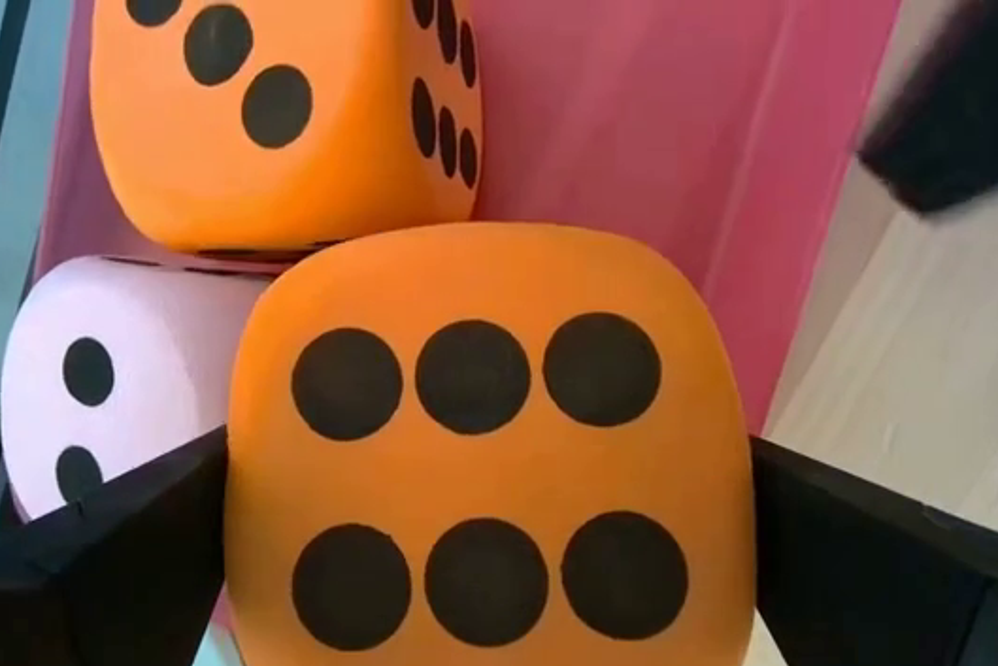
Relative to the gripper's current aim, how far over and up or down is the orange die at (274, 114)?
3.8 cm left, then 5.7 cm up
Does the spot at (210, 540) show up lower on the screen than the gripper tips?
yes
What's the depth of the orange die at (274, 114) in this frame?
about 12.5 cm
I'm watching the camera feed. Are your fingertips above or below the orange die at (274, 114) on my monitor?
below
